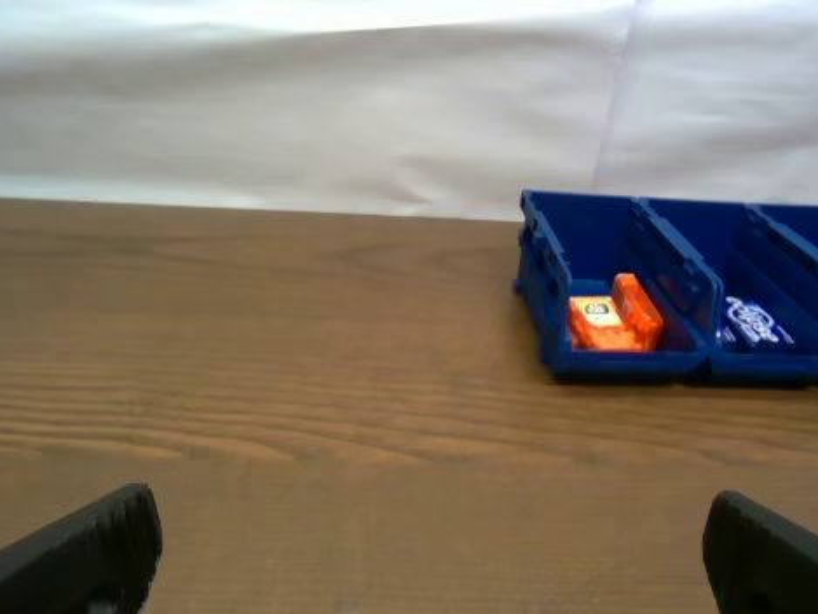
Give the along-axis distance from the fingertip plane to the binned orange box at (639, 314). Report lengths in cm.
Roughly 29.3 centimetres
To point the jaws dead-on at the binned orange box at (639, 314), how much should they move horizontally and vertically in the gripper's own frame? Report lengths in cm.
Right 13.5 centimetres, then down 10.3 centimetres
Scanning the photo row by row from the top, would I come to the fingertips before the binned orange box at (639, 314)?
No
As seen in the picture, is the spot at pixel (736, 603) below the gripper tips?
Yes
